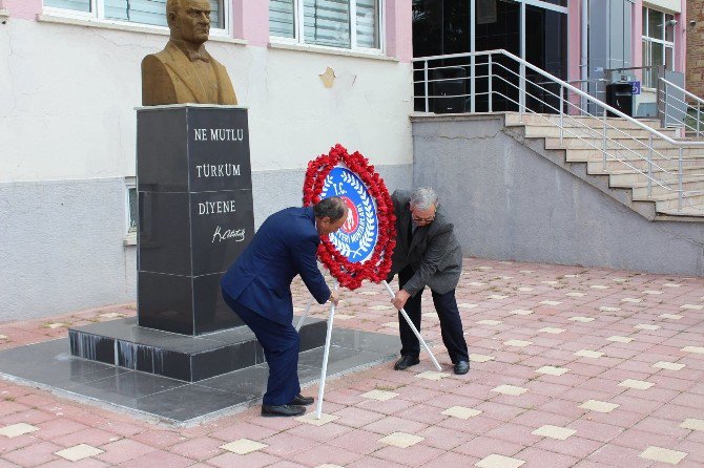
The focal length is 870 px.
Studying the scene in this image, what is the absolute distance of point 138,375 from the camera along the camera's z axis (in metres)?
6.05

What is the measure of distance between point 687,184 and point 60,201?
8584mm

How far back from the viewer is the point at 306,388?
580cm

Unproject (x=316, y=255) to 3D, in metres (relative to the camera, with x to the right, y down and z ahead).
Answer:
(-0.22, 0.13, 5.41)

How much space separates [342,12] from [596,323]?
6.18m

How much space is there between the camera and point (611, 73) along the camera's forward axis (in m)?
16.9

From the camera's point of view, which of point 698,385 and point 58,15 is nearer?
point 698,385

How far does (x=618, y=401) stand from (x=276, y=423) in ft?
7.19

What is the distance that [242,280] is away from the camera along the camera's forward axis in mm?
5082

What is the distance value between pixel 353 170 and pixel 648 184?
620 cm

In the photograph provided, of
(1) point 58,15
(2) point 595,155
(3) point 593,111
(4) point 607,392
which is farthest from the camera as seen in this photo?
(3) point 593,111

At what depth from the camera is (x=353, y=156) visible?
609 cm

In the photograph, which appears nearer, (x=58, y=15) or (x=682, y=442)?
(x=682, y=442)

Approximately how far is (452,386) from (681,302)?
159 inches

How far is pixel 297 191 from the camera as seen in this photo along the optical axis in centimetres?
1111

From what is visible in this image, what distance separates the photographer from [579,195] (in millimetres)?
11258

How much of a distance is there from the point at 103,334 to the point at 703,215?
23.6ft

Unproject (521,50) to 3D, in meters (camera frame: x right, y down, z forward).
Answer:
(3.16, -3.41, 16.17)

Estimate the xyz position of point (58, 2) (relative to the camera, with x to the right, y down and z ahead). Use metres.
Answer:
(-2.88, -2.27, 8.52)

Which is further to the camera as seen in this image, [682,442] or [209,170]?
[209,170]

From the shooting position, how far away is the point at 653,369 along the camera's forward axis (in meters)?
6.34

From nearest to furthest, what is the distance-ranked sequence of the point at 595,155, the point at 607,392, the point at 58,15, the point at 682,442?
1. the point at 682,442
2. the point at 607,392
3. the point at 58,15
4. the point at 595,155

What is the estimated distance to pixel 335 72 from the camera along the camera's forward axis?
11523 millimetres
